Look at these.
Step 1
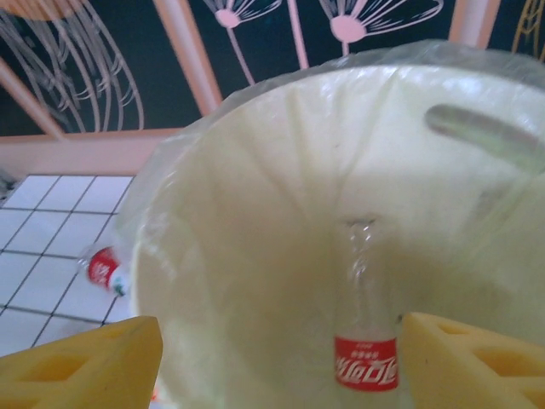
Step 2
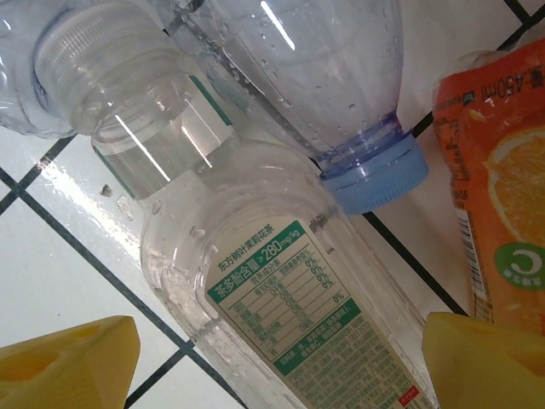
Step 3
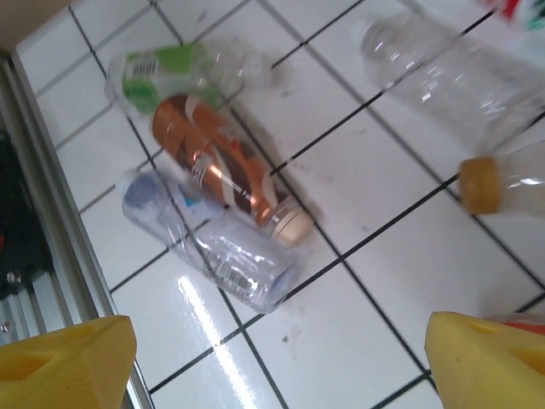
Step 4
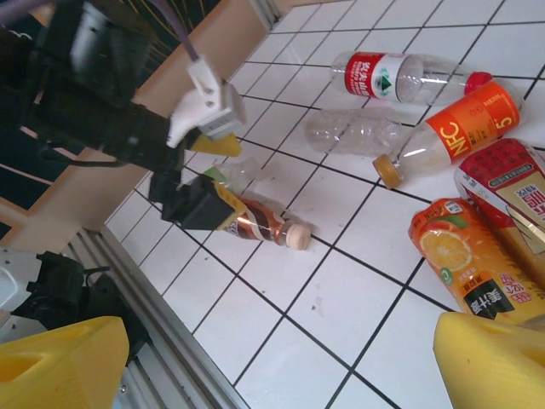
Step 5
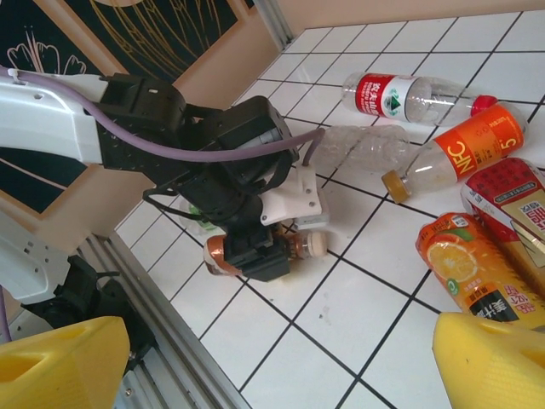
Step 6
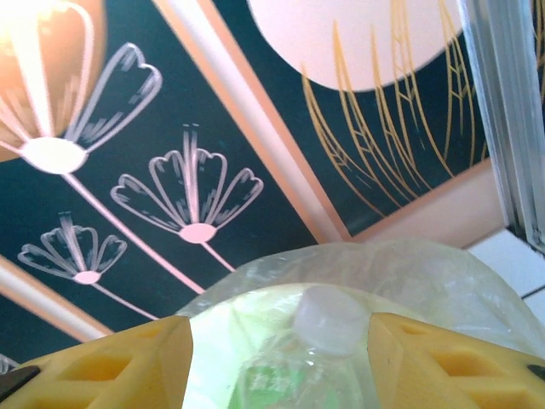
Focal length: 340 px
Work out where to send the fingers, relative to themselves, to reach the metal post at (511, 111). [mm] right by 267, up by 2 and forward by 319
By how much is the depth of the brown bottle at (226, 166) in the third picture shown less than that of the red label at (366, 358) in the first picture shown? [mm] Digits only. 47
